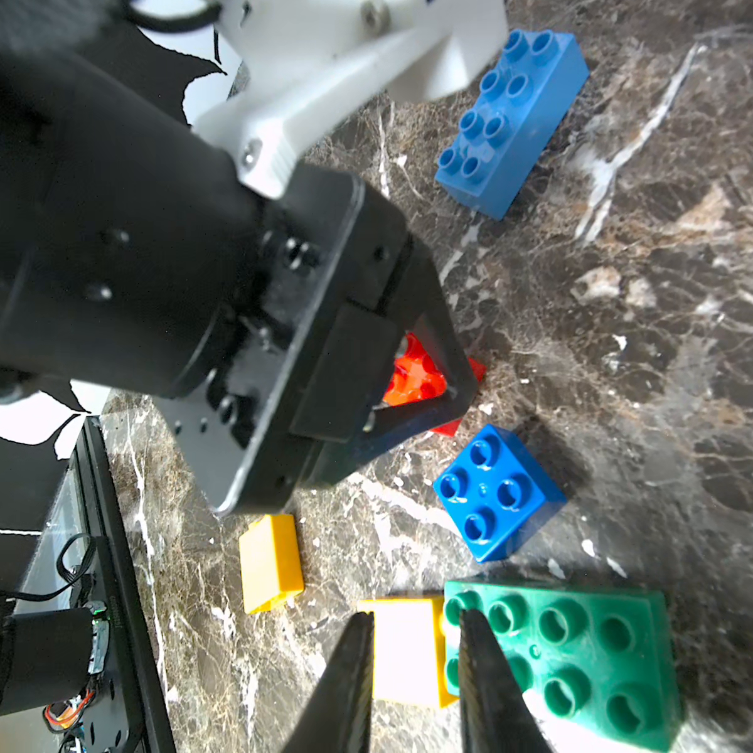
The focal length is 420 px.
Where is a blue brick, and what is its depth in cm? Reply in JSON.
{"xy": [531, 87], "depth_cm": 16.5}
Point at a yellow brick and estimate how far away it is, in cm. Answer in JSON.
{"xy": [272, 578], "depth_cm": 21.5}
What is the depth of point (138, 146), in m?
0.074
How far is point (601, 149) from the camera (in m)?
0.164
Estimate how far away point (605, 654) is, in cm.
10.9
